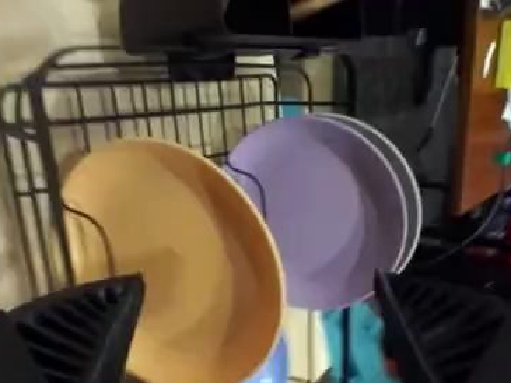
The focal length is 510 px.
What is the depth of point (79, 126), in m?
0.36
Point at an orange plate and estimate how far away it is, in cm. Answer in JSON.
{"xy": [174, 259], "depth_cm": 34.1}
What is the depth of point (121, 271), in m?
0.35
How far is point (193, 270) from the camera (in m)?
0.34
